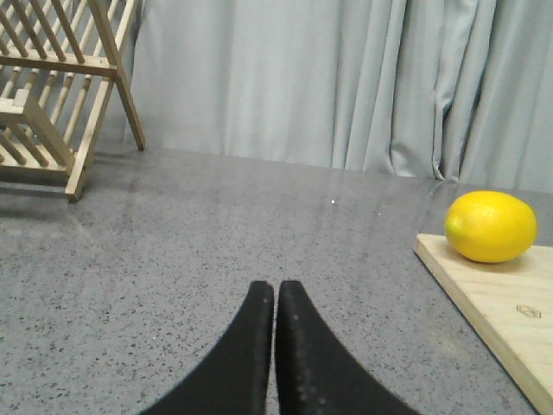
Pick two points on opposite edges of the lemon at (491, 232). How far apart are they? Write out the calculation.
True span ≈ 6.6 cm
Opposite edges: (491, 190), (491, 263)
Span in pixels = 263 - 190 = 73 px
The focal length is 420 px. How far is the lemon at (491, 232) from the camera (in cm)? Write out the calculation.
Distance = focal length * true span / span in pixels = 420 * 6.6 / 73 = 38.0 cm
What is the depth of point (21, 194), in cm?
48.5
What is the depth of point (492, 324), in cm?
30.0
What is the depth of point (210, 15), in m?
0.71
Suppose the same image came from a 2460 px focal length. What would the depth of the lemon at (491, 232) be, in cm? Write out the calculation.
Distance = focal length * true span / span in pixels = 2460 * 6.6 / 73 = 222.4 cm
